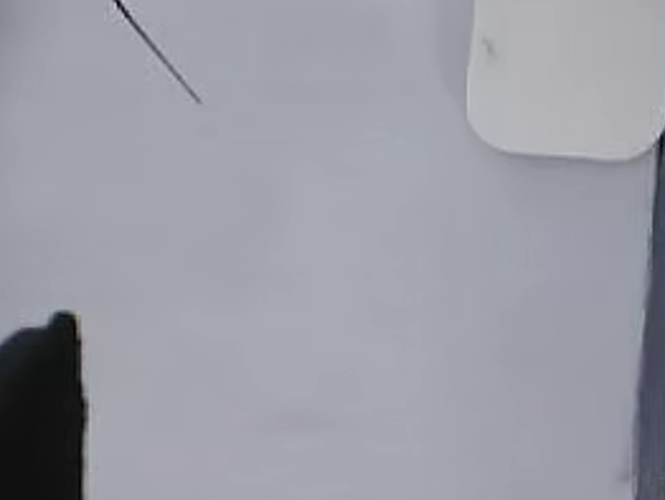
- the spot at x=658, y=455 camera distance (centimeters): 38.3
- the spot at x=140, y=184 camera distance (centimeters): 42.6
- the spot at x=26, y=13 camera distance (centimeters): 44.5
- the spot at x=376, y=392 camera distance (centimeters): 40.0
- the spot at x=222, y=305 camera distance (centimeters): 41.4
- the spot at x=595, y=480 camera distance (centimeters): 38.1
